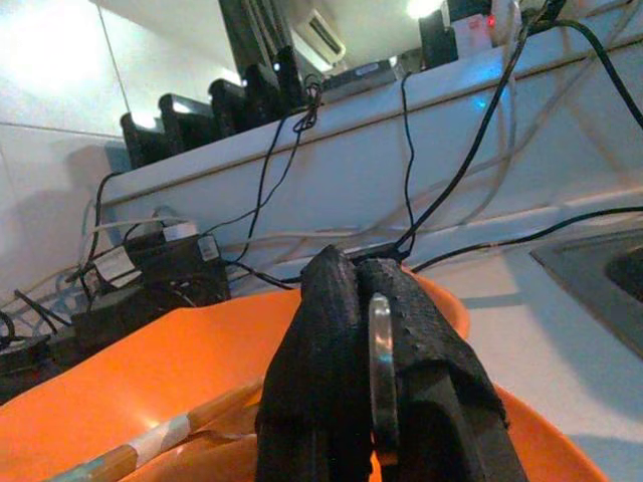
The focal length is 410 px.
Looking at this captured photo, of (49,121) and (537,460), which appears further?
(49,121)

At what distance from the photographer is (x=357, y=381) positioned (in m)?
0.060

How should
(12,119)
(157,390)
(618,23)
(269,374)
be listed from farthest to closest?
(12,119)
(618,23)
(157,390)
(269,374)

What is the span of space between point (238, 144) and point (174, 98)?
0.168m

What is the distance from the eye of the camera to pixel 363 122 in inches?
20.94

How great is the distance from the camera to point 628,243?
0.404 m

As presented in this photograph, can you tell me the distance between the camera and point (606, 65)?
1.266 feet

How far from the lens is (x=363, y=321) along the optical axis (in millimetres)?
68

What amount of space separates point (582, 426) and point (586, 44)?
0.442m

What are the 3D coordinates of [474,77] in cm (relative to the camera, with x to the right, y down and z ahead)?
(18.1, -19.4, 48.5)

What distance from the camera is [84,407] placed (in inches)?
7.44

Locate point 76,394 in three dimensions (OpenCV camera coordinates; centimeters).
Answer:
(-11.8, 7.4, 19.2)

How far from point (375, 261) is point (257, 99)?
23.35 inches

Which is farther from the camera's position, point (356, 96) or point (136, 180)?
point (136, 180)

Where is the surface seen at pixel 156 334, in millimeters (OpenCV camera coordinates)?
(-101, 58, 244)

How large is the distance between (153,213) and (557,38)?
60.2 cm

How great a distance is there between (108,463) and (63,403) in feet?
0.300

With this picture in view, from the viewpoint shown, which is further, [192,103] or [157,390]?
[192,103]

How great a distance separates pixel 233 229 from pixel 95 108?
360 mm

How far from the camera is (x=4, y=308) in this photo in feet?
1.621

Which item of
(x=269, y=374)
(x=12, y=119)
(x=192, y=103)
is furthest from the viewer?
(x=192, y=103)

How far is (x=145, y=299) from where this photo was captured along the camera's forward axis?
0.393m

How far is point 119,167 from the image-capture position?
2.394 ft
